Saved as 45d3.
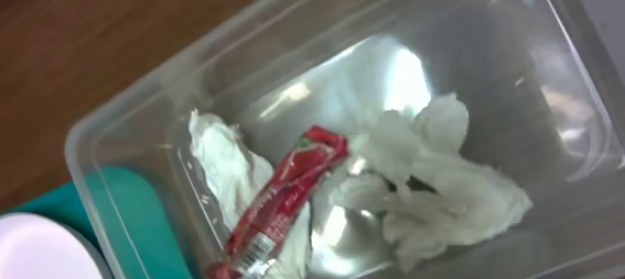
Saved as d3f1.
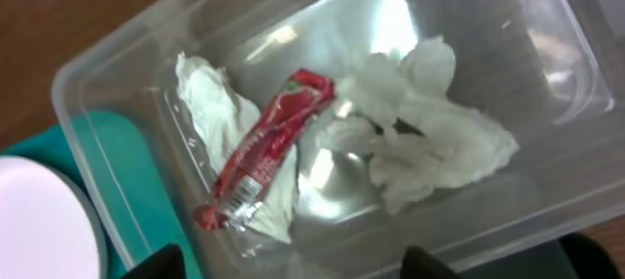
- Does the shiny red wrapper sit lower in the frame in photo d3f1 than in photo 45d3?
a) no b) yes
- a)
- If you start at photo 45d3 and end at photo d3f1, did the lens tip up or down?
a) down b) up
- a)
